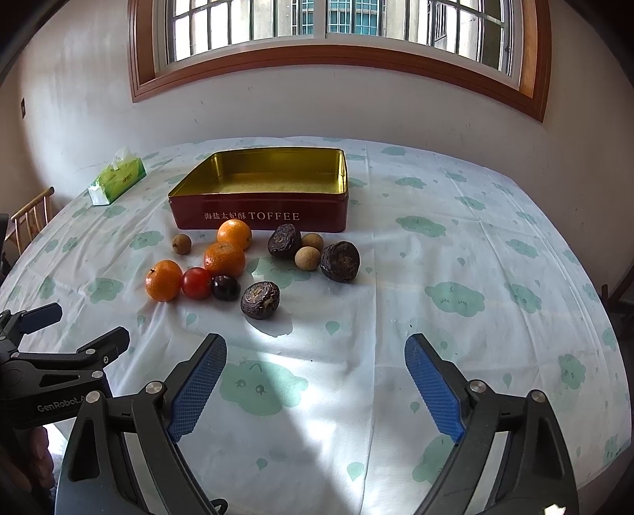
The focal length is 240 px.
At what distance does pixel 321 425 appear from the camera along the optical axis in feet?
0.47

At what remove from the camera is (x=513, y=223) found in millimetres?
337

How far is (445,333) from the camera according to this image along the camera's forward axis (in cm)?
19.3

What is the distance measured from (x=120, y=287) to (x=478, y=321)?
0.40 m

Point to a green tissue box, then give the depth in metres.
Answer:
[117,180], 0.382 metres

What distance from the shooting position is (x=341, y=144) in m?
0.55

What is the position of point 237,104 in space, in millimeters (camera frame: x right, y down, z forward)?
(-264, -552, 651)

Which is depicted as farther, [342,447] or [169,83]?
[169,83]

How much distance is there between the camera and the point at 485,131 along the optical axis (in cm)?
54.8

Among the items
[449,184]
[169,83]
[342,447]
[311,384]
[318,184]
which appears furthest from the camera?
[169,83]

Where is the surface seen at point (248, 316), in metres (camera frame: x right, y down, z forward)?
(-0.059, 0.042, 0.207)

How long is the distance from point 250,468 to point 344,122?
802mm

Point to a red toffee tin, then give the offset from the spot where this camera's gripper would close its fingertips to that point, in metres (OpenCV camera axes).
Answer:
(260, 216), offset (-0.068, -0.100, 0.154)

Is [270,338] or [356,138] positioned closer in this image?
[270,338]

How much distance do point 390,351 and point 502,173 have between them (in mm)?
834

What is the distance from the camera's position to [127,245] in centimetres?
28.2

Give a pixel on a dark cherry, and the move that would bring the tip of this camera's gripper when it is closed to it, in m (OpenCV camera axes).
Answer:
(225, 287), offset (-0.082, -0.020, 0.080)

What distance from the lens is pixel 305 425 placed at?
0.14m

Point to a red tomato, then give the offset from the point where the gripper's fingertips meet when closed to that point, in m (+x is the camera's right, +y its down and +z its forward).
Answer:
[196,282], offset (-0.112, -0.025, 0.078)

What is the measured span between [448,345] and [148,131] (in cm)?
119.5

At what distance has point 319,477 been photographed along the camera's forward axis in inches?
4.57
